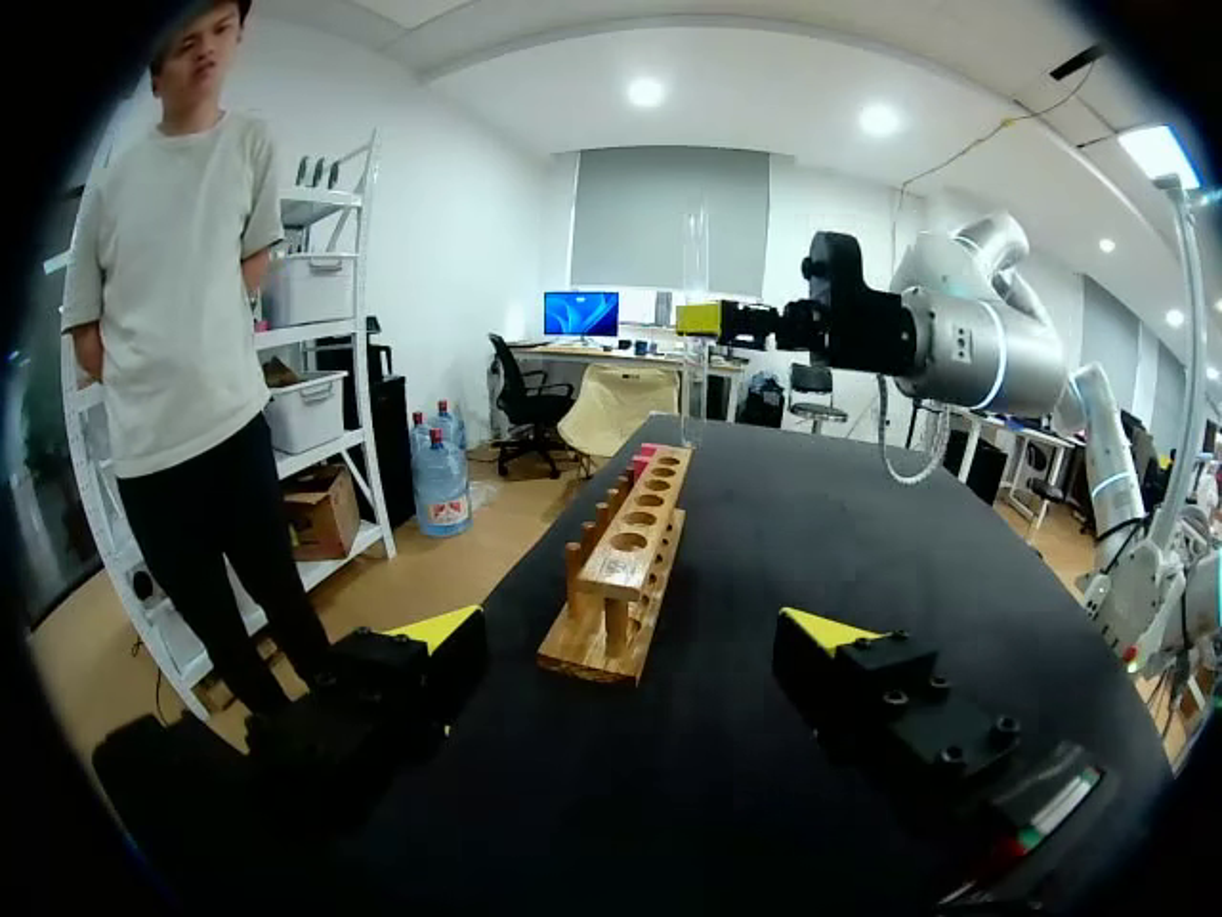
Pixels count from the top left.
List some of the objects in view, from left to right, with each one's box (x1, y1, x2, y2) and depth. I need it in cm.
1. white storage bin: [265, 371, 348, 455], 97.4 cm
2. white metal shelf: [275, 430, 365, 480], 93.4 cm
3. brown cardboard box: [284, 464, 359, 562], 108.3 cm
4. white metal shelf: [298, 520, 382, 590], 105.7 cm
5. blue water bottle: [411, 411, 430, 462], 176.8 cm
6. blue water bottle: [412, 428, 472, 537], 162.1 cm
7. blue water bottle: [432, 399, 468, 451], 213.1 cm
8. black office chair: [489, 334, 573, 480], 226.3 cm
9. white desk: [510, 344, 747, 424], 221.8 cm
10. wooden test tube rack: [537, 447, 691, 684], 21.8 cm
11. computer monitor: [544, 290, 619, 338], 282.5 cm
12. beige chair: [558, 363, 680, 458], 206.5 cm
13. black office chair: [789, 363, 848, 434], 225.8 cm

